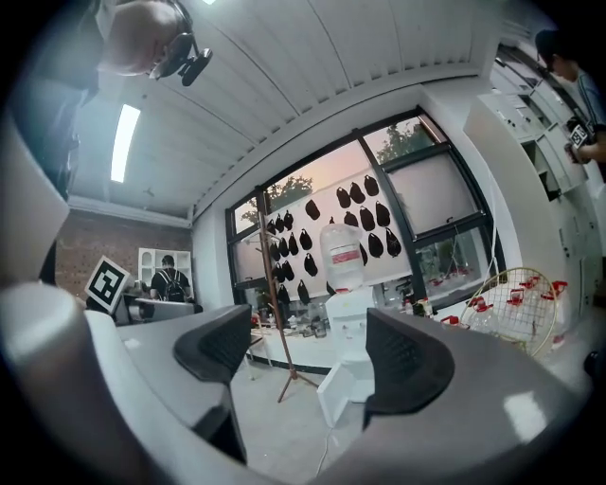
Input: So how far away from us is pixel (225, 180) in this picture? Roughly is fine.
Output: Roughly 220 cm.
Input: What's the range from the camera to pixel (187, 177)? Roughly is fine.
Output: The depth is 198 cm.
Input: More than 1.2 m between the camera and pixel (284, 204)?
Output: yes
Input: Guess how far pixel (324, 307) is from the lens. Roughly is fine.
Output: Depth: 146 cm.
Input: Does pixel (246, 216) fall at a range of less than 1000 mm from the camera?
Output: no
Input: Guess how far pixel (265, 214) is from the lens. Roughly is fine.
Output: Around 219 cm.
